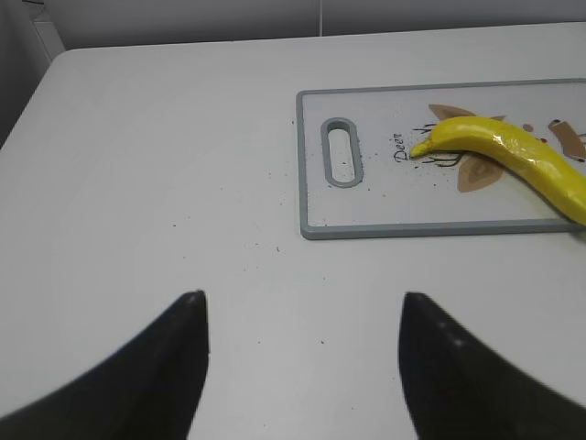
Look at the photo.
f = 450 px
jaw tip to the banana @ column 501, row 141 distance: 0.401 metres
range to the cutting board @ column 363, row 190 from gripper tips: 0.343 metres
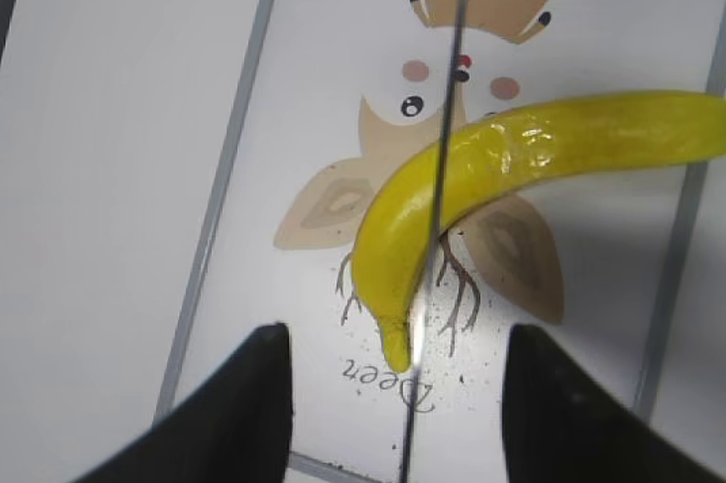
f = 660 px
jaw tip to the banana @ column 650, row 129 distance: 0.188 metres
